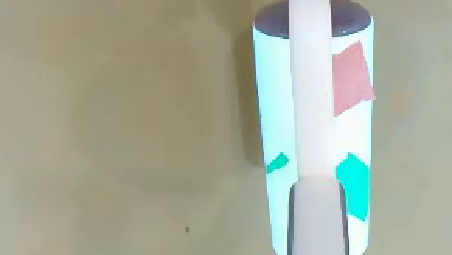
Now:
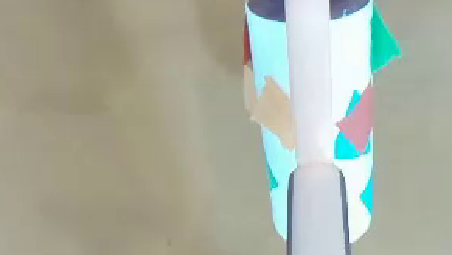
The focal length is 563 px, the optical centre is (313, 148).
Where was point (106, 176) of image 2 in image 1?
[122, 148]
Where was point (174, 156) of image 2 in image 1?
[209, 130]
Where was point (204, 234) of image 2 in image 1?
[234, 227]
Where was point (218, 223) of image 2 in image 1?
[252, 215]
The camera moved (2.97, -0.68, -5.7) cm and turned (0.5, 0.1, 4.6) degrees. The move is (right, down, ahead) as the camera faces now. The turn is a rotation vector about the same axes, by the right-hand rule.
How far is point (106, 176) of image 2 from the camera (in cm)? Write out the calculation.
Match in image 1: (122, 148)
Lens distortion: too large to triangulate
Estimated depth ≈ 29.5 cm
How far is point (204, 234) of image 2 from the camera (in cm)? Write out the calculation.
Match in image 1: (234, 227)
Lens distortion: small
With the camera's turn undone = (234, 227) rotated by (-0.5, -0.1, -4.6) degrees = (240, 238)
Shift in x = 240 - 204 = 36 px
Pixels from centre = 240 - 313 = -73 px
Depth = (focal length * move right - pixels from centre * move ahead) / shift = (563 * 2.97 - (-73) * (-5.7)) / 36 = (1672.11 - 416.1) / 36 = 1256.01 / 36 = 34.9 cm
